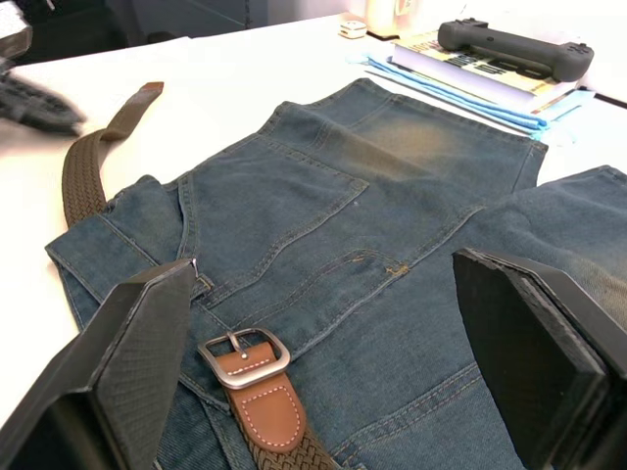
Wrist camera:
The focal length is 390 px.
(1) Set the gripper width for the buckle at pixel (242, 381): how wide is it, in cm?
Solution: 4.0
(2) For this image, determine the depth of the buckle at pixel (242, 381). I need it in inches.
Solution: 7.6
